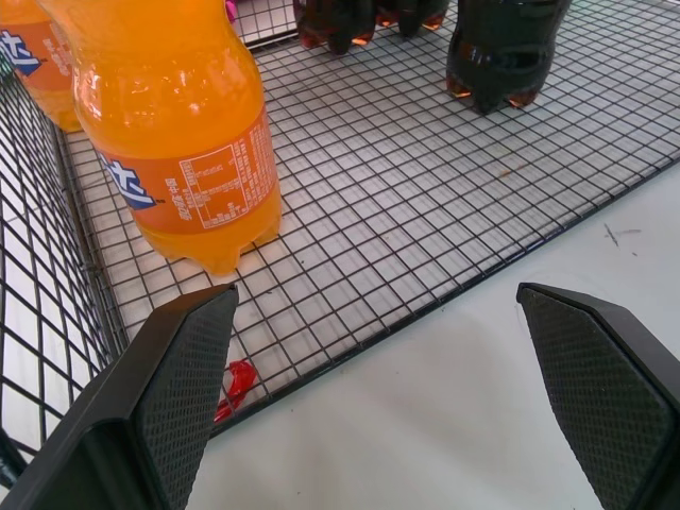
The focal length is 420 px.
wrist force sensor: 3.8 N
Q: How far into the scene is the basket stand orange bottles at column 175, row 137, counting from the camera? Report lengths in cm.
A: 13.5 cm.
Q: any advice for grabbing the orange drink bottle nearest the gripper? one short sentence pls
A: Grip it gently around the body so the plastic doesn't get crushed, and keep it upright.
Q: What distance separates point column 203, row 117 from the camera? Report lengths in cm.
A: 13.5 cm.
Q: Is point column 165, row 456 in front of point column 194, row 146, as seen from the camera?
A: Yep.
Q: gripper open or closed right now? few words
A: Open, jaws apart
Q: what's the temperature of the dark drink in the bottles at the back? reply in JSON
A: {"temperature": null, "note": "can't tell from a photo"}
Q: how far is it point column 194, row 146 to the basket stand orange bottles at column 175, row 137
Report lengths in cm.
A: 0.6 cm.
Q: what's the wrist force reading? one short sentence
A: The wrist force sensor reads 3.8 N.
